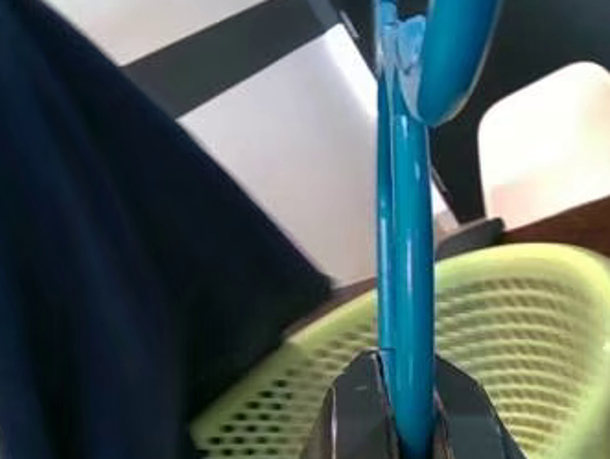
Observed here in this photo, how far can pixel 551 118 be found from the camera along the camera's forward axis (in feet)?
3.603

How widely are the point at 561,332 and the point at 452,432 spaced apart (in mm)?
319

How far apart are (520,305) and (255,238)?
15.2 cm

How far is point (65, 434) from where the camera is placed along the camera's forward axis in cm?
34.5

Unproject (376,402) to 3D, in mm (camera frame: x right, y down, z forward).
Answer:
(8, 20, 86)

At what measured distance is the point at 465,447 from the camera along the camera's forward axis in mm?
76

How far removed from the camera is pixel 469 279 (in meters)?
0.437

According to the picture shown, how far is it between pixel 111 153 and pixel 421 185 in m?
0.304

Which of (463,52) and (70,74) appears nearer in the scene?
(463,52)

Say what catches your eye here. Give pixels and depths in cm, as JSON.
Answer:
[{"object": "blue bar", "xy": [404, 306], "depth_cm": 8.1}]

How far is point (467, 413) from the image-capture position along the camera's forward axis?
82mm

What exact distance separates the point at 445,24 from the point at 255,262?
36.4 centimetres

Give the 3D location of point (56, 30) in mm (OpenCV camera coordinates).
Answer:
(-109, -87, 343)

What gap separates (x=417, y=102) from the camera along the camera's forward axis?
81mm

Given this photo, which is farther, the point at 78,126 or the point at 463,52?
the point at 78,126

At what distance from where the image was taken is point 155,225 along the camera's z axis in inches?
15.15

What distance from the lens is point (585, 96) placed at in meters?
1.076
